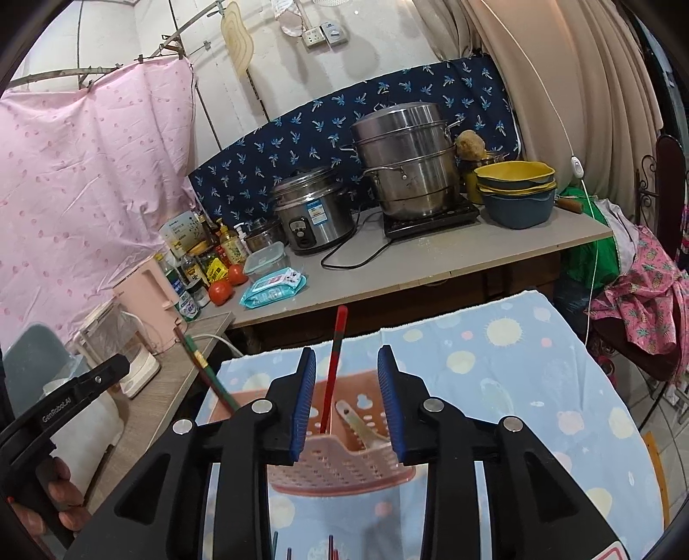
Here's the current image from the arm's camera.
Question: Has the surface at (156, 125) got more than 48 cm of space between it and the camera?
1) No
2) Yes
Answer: 2) Yes

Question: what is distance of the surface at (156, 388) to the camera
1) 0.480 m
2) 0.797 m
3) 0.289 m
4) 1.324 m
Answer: 1) 0.480 m

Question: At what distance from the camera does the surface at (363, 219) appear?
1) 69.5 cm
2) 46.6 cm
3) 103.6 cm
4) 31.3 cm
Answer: 3) 103.6 cm

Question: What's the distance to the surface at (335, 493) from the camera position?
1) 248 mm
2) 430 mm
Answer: 1) 248 mm

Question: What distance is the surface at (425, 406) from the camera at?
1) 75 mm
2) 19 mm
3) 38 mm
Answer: 1) 75 mm

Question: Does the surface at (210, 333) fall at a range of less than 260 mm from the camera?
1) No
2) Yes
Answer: 1) No

